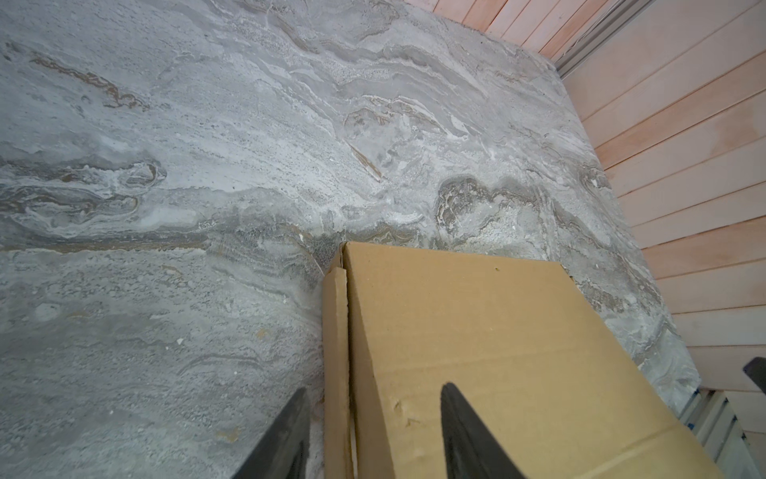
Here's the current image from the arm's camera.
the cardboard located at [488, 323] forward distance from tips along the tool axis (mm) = 98
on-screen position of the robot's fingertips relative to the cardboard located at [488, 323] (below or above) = below
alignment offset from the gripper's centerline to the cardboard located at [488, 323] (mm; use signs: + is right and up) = [89, -55]
